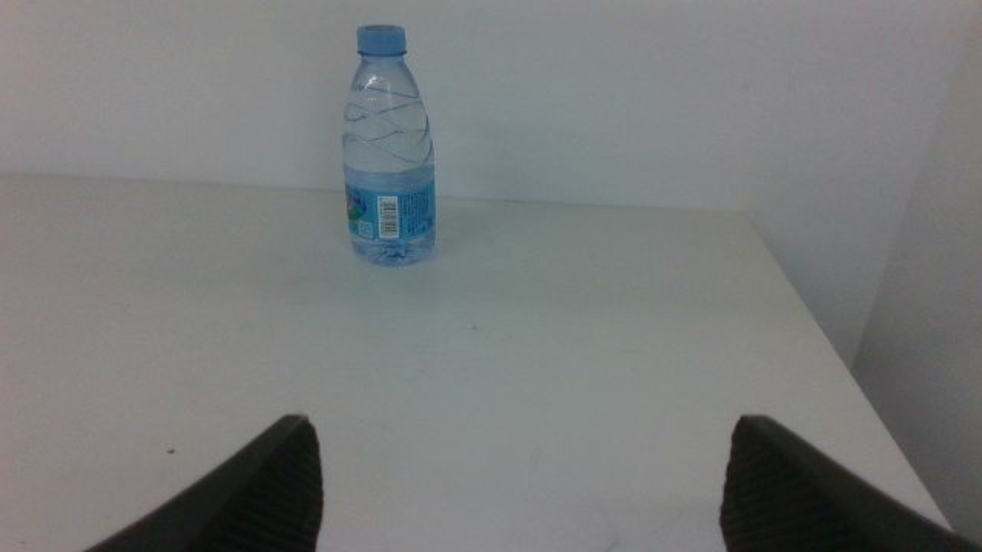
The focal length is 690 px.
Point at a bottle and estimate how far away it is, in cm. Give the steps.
Location: (387, 140)
Edge pixels: (342, 146), (431, 143)
Size in the image = √((431 - 342)² + (146 - 143)²) = 89 px
Physical size ≈ 6.3 cm
Distance = focal length × physical size / size in the image = 690 × 6.3 / 89 = 48.8 cm
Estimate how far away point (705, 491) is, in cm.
32.8
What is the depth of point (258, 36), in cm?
59.4
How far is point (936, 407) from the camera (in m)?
0.583
